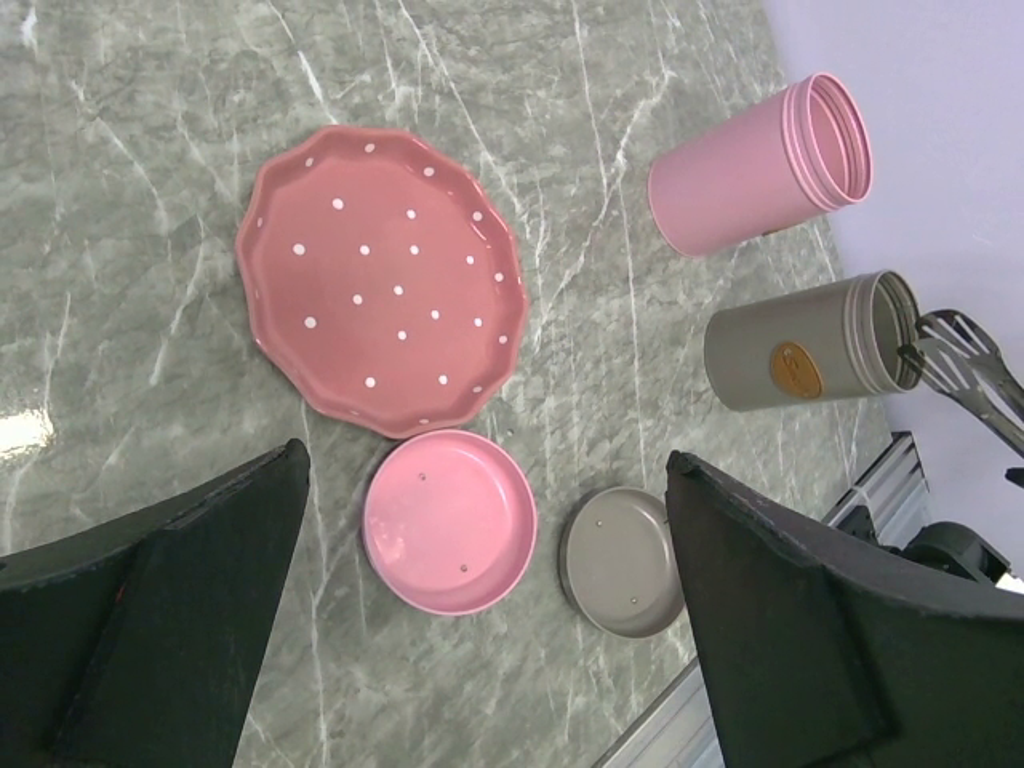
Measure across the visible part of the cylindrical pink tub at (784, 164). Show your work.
True span ≈ 10.0 cm
Edges: (738, 115), (780, 227)
Span in pixels = √((780 − 738)² + (227 − 115)²) = 120 px
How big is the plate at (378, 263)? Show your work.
True span ≈ 19.4 cm
Edges: (350, 127), (413, 434)
Span in pixels = √((413 − 350)² + (434 − 127)²) = 313 px
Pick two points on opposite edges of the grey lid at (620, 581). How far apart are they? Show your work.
True span ≈ 11.1 cm
Edges: (603, 492), (632, 638)
Span in pixels = √((632 − 603)² + (638 − 492)²) = 149 px
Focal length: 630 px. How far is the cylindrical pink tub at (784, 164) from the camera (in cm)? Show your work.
Depth = focal length × true span ÷ span in pixels = 630 × 10.0 ÷ 120 = 52.5 cm
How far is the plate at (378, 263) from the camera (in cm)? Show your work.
Depth = focal length × true span ÷ span in pixels = 630 × 19.4 ÷ 313 = 39.0 cm
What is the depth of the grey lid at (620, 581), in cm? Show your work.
Depth = focal length × true span ÷ span in pixels = 630 × 11.1 ÷ 149 = 46.9 cm
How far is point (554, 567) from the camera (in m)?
0.464
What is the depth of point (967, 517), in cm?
85.4
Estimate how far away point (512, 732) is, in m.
0.426
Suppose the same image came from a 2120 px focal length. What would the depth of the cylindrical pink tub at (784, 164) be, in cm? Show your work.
Depth = focal length × true span ÷ span in pixels = 2120 × 10.0 ÷ 120 = 176.7 cm
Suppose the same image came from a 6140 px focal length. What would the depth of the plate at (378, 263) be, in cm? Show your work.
Depth = focal length × true span ÷ span in pixels = 6140 × 19.4 ÷ 313 = 380.6 cm
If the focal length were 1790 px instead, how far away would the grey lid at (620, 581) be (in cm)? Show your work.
Depth = focal length × true span ÷ span in pixels = 1790 × 11.1 ÷ 149 = 133.3 cm
